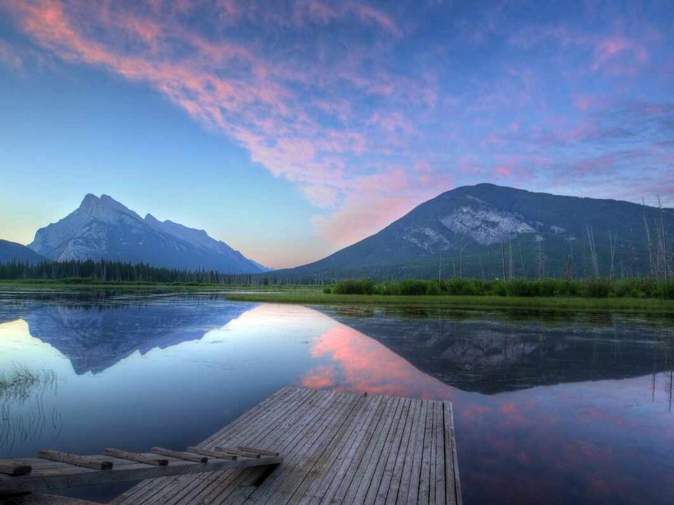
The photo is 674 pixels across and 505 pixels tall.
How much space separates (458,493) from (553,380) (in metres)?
12.5

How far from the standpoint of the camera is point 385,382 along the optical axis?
17.7 m

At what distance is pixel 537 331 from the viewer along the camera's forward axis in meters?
33.1

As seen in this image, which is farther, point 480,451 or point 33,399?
point 33,399

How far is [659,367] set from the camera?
68.9 feet

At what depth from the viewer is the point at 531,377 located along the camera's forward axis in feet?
61.6

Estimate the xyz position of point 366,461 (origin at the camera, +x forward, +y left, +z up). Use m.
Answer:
(9.23, -0.66, -4.62)

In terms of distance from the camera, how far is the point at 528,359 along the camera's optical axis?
2282cm

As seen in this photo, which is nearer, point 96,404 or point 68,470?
point 68,470

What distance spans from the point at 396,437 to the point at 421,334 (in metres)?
21.7

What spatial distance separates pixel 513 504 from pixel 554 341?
2311cm

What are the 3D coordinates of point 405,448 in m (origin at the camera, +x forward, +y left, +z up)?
(10.07, -1.64, -4.73)

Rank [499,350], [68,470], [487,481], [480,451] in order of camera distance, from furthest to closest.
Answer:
1. [499,350]
2. [480,451]
3. [487,481]
4. [68,470]

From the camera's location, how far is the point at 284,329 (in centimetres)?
3457

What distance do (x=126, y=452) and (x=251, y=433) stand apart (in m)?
5.93

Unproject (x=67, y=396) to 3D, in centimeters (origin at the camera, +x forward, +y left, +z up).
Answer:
(1443, 943, -505)

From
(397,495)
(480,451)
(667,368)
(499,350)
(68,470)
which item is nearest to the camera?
(68,470)

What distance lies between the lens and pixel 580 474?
9.62 m

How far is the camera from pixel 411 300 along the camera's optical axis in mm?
65032

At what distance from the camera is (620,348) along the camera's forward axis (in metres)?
26.1

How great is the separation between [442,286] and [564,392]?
58.1m

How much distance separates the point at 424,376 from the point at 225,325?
74.1ft
